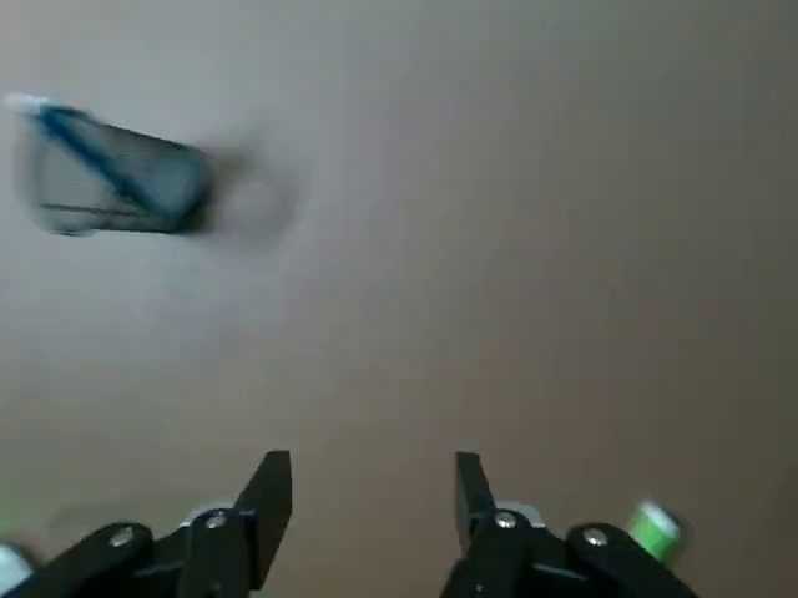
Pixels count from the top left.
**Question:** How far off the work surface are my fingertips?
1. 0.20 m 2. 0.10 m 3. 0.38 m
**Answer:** 1

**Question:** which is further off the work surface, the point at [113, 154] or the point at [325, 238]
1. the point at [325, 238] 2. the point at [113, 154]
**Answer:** 2

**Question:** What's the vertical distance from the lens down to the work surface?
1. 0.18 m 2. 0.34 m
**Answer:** 2

